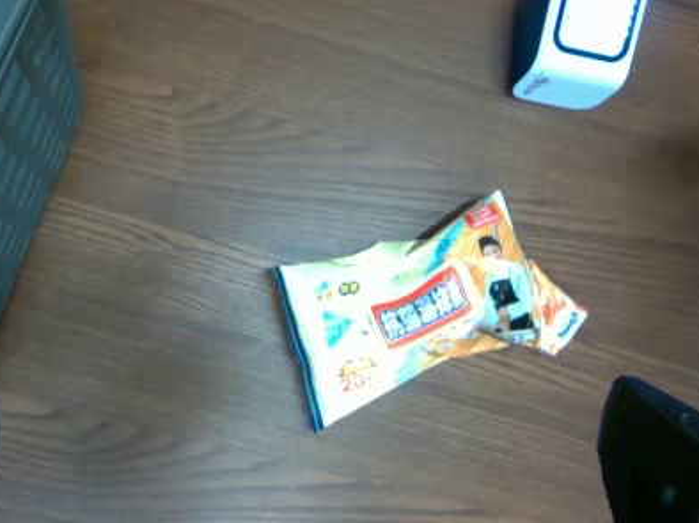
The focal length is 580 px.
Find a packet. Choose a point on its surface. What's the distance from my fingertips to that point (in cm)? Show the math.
Where the fingertips would meet: at (282, 409), depth ≈ 9.5 cm
Packet: at (398, 307), depth ≈ 47.1 cm
Forward = object depth − fingertip depth = 47.1 − 9.5 = 37.6 cm
Right of the fingertips ≈ 9.1 cm
Down from the fingertips ≈ 5.0 cm
Total distance = √(forward² + right² + down²) = √(37.6² + 9.1² + 5.0²) = 39.0 cm
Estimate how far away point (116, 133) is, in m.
0.506
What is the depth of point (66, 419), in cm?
46.1
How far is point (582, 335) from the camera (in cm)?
53.2
